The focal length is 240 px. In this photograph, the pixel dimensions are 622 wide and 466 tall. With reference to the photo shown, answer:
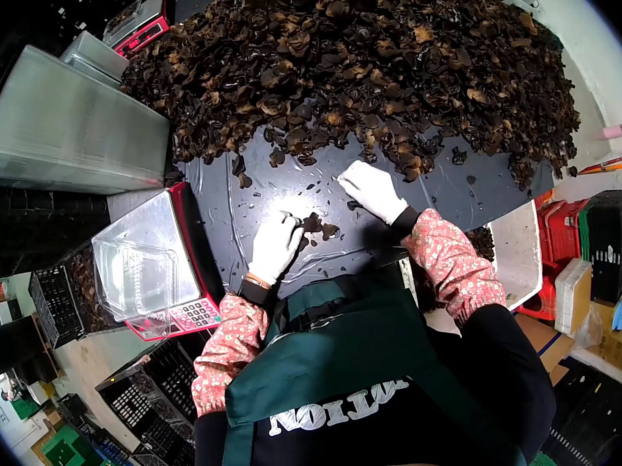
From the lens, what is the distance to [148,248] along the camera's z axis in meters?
0.40

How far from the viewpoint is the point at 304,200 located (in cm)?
49.4

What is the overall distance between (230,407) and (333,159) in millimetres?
478

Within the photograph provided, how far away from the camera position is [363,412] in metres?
0.17

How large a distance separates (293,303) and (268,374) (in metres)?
0.21

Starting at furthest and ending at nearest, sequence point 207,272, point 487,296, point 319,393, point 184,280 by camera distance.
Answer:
point 207,272, point 184,280, point 487,296, point 319,393

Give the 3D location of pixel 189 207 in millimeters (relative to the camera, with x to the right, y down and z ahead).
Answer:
(-265, -57, 469)

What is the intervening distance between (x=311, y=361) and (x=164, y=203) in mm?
384

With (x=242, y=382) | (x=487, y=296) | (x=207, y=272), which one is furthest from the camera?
(x=207, y=272)

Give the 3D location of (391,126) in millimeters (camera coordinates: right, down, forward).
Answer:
(179, -240, 471)

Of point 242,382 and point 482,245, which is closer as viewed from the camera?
point 242,382

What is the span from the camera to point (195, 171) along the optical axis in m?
0.50

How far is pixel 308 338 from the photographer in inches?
9.88

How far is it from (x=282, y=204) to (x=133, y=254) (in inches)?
13.60

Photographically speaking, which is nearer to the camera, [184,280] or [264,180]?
[184,280]

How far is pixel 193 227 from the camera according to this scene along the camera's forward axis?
1.524 ft

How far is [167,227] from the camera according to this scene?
398mm

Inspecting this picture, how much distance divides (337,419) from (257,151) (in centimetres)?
49.6

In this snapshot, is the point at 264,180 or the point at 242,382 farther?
the point at 264,180

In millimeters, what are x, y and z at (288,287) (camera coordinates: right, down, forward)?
(-49, 118, 500)

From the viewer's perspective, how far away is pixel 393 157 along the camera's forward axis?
1.537ft

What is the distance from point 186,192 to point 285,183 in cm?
22.4

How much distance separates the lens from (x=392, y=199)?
44.1 cm
